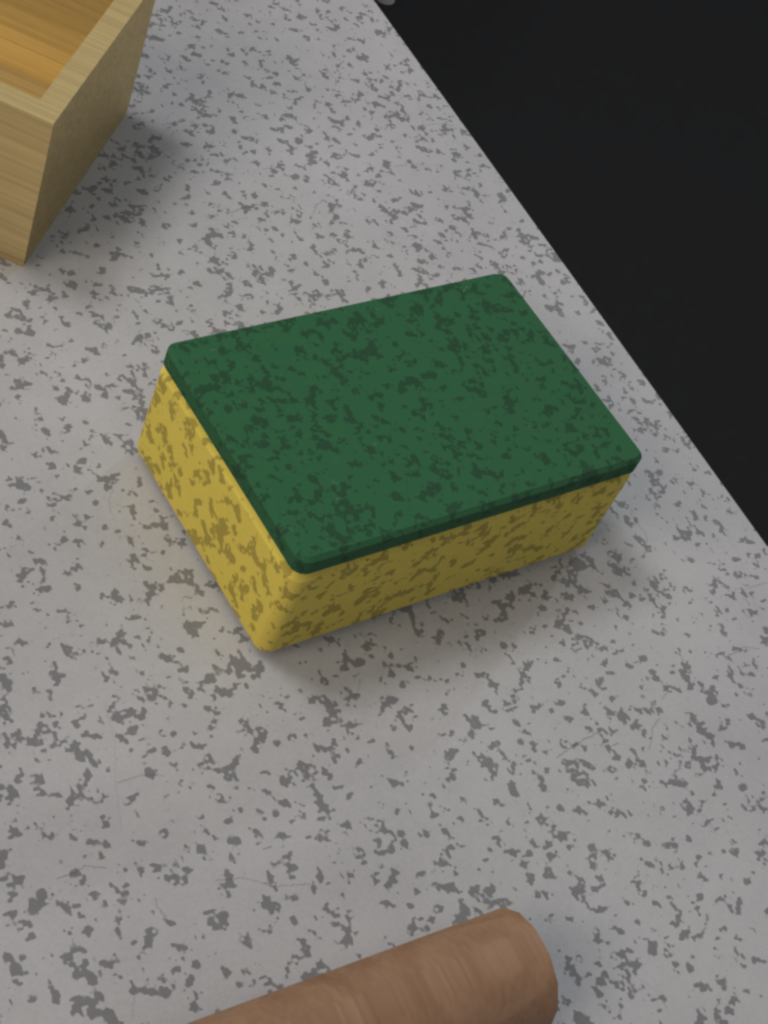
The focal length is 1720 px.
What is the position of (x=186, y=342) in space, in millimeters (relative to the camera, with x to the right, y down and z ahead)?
(-45, -38, 389)

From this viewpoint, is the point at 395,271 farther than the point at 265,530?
Yes

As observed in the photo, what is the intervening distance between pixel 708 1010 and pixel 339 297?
0.21 m

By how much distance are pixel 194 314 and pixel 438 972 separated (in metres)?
0.20

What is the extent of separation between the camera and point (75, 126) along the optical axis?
42.9cm

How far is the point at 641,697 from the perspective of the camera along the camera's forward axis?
415 mm

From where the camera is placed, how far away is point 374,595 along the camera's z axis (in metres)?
0.39

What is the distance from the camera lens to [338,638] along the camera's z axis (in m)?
0.40

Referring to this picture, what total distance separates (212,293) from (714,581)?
0.15 metres

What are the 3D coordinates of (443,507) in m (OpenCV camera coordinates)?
(0.013, -0.001, 0.382)

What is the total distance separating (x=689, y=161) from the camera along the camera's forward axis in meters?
2.12

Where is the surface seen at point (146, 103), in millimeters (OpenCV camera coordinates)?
(-68, -117, 495)

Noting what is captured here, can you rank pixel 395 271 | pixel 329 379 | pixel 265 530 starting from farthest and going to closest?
pixel 395 271, pixel 329 379, pixel 265 530

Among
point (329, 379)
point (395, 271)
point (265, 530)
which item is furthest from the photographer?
point (395, 271)

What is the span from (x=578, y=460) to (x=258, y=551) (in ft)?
0.27

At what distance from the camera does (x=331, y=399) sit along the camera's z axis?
15.42 inches

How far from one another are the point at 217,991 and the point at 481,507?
0.12 metres

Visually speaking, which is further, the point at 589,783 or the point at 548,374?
the point at 548,374

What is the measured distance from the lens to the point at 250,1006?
313 millimetres

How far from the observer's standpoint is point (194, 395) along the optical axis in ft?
1.25

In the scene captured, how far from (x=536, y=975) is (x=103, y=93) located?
0.25 meters

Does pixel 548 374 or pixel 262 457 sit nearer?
pixel 262 457

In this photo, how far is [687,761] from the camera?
0.41m
